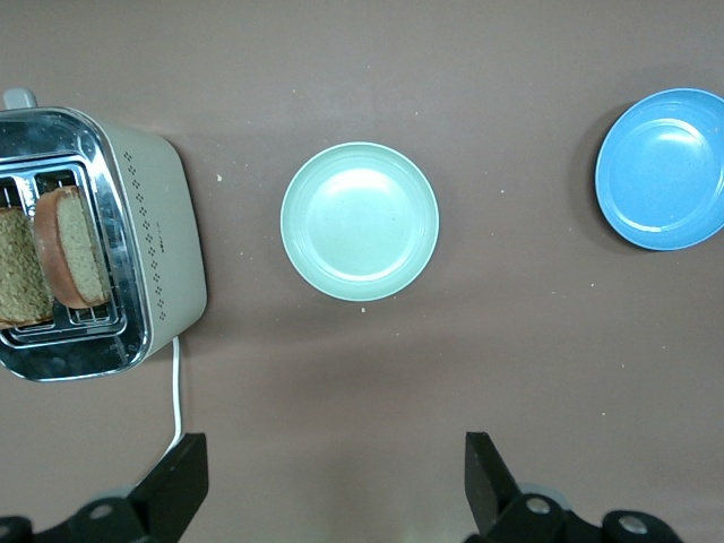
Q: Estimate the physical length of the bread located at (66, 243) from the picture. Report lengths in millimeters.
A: 98 mm.
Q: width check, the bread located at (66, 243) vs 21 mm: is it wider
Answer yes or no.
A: Yes.
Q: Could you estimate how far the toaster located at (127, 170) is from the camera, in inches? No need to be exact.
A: 16 in.
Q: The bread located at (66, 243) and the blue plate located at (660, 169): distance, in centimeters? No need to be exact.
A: 66 cm.
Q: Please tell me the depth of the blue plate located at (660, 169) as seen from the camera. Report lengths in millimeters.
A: 557 mm.
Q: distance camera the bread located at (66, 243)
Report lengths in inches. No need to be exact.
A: 14 in.
